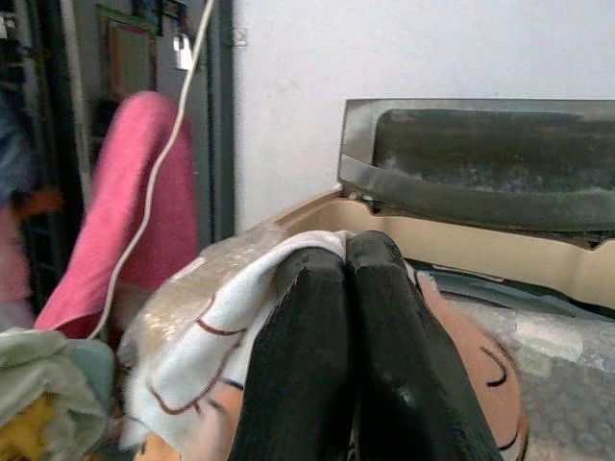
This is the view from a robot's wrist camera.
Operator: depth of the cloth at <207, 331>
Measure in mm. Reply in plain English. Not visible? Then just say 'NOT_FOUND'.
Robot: 96 millimetres.
